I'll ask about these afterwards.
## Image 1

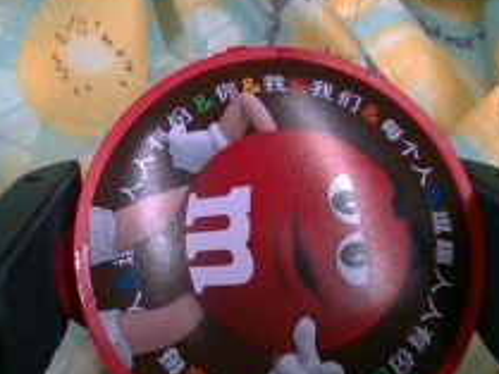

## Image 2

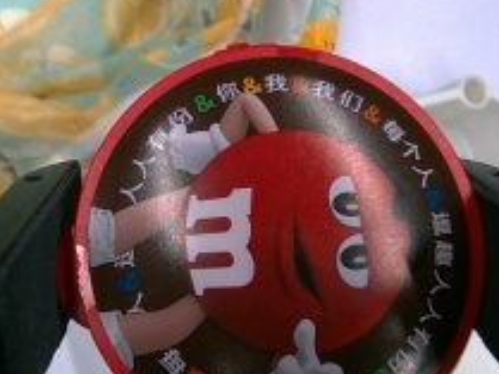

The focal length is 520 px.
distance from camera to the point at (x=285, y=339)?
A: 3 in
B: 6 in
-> A
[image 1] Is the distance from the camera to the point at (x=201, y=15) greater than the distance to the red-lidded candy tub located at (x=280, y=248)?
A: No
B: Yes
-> B
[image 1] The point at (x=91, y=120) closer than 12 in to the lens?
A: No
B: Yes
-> B
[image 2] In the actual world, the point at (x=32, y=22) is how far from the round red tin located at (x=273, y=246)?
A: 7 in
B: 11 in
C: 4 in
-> A
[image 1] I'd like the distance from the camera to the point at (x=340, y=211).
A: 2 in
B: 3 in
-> B
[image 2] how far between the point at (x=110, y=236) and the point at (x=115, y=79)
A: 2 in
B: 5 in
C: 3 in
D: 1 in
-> B
